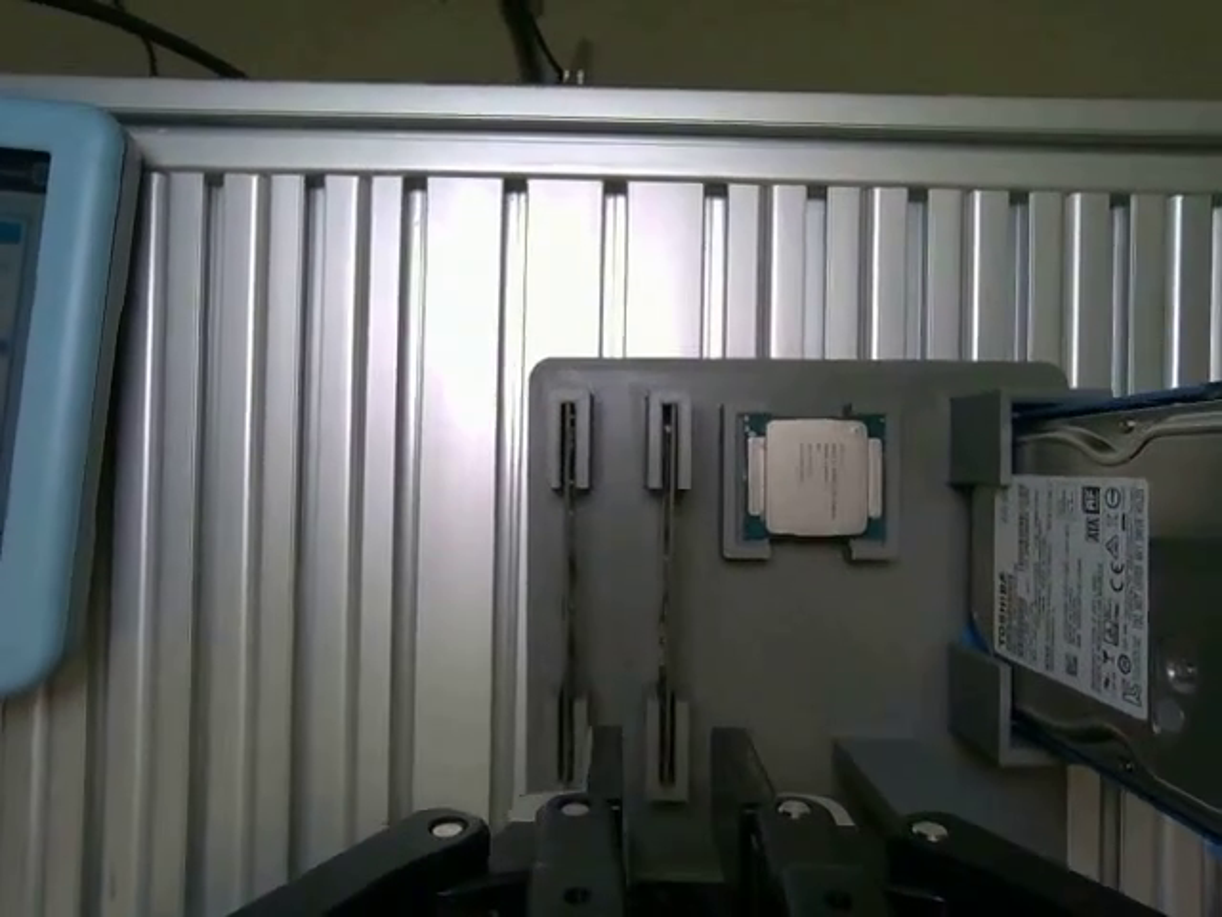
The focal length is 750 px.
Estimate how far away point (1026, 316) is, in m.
0.30
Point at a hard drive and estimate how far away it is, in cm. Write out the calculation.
Position in the image: (1104, 545)
Edge pixels: (1097, 402), (1097, 768)
Apparent size = 768 - 402 = 366 px
True size ≈ 10.5 cm
Depth = focal length * true size / apparent size = 750 * 10.5 / 366 = 21.5 cm
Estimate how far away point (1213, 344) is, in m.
0.30
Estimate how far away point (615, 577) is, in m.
0.29
